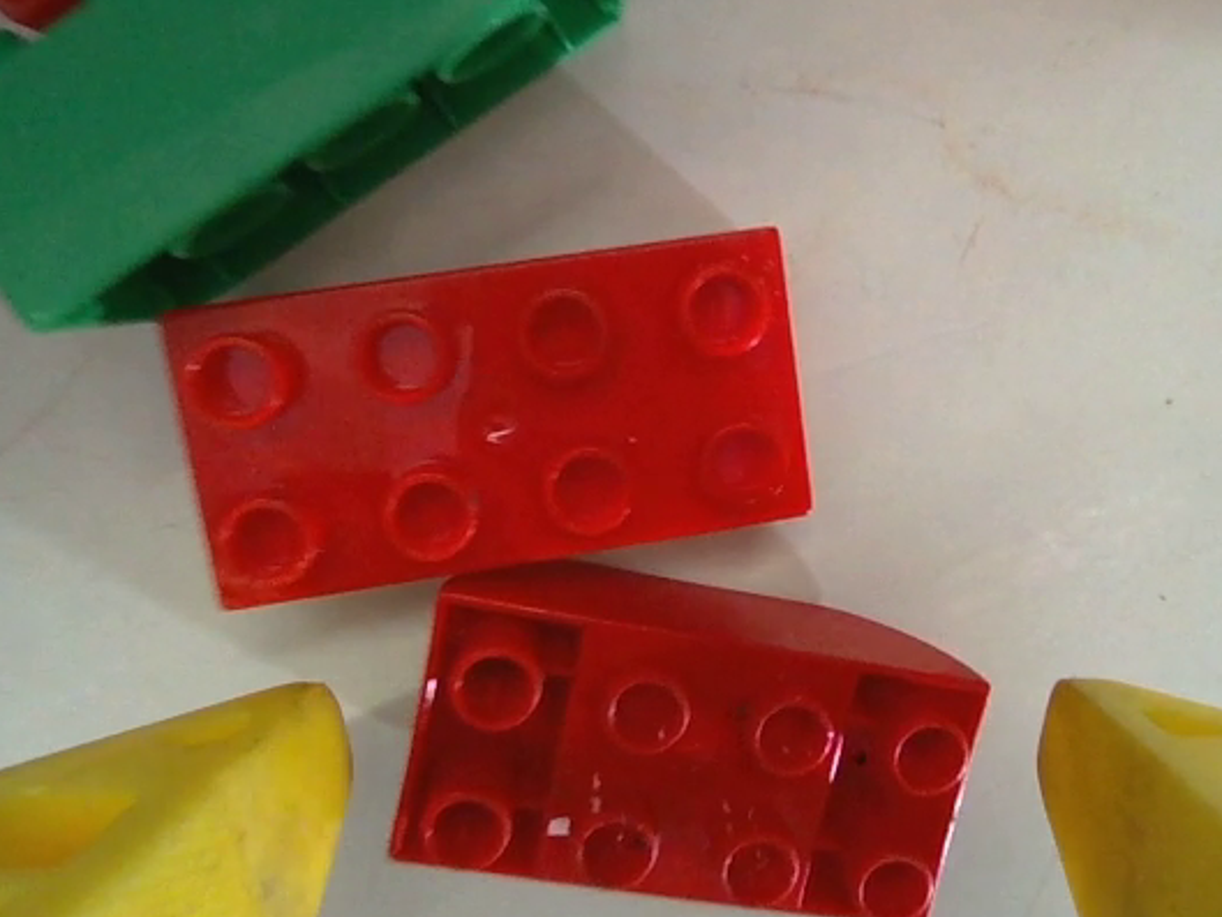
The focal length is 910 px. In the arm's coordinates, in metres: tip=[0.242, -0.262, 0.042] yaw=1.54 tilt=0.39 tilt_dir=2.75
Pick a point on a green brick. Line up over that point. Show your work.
Green brick: at (257, 68)
Spot straight below the gripper: (688, 713)
Gap right in the image ≈ -0.037 m
Gap up in the image ≈ 0.064 m
Image right, in the arm's axes = (cos(yaw), sin(yaw)) = (cos(1.54), sin(1.54)) = (0.031, 1.000)
Image up, in the arm's axes = (-sin(yaw), cos(yaw)) = (-1.000, 0.031)
Move = gap right × image right + gap up × image up = -0.037 × (0.031, 1.000) + 0.064 × (-1.000, 0.031) = (-0.065, -0.035) m
New position = tip + move = (0.242, -0.262) + (-0.065, -0.035) = (0.177, -0.297) m
Length of the move = √((-0.065)² + (-0.035)²) = 0.074 m
Lined up already (within 0.02 m)? 0.074 ≥ 0.02, so no
